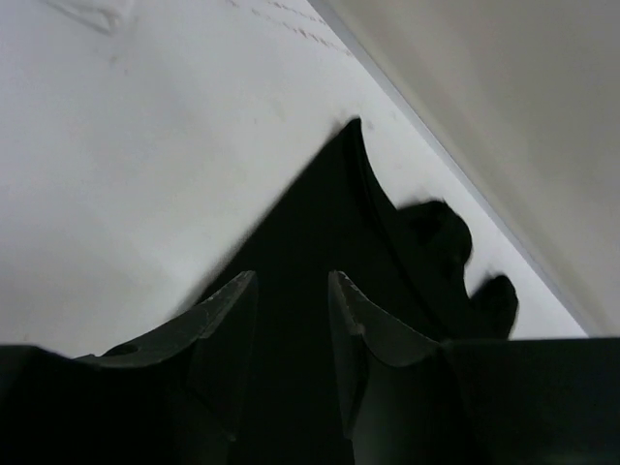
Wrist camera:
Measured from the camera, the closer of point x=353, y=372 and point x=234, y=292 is point x=353, y=372.
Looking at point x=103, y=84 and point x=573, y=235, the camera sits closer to point x=103, y=84.
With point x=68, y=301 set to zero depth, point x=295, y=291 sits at 0.075 m.
